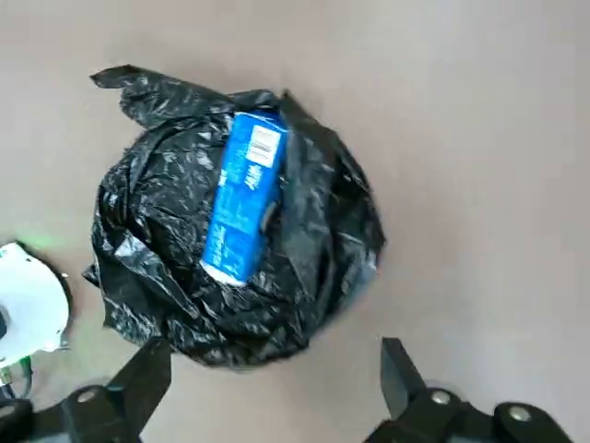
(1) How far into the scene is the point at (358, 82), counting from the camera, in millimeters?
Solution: 363 mm
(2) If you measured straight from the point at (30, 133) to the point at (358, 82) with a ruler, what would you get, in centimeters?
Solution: 47.4 cm
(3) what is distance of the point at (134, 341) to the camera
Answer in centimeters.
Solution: 45.4 cm
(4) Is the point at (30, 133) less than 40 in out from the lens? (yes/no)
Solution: yes
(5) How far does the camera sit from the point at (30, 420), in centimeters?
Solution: 9.3 cm
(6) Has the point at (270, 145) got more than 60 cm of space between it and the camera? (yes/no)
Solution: no
